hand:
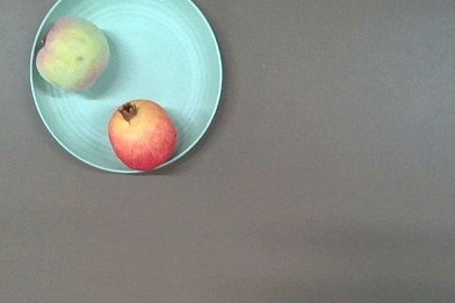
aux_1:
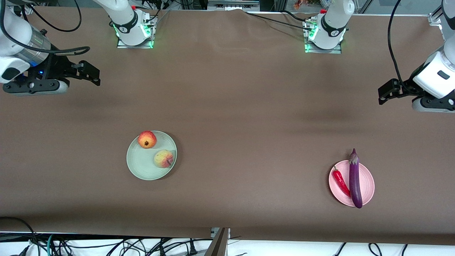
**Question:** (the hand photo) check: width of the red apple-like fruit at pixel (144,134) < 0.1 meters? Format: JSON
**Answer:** {"value": true}

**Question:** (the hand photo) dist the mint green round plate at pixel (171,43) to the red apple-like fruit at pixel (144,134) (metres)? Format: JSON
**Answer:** {"value_m": 0.128}

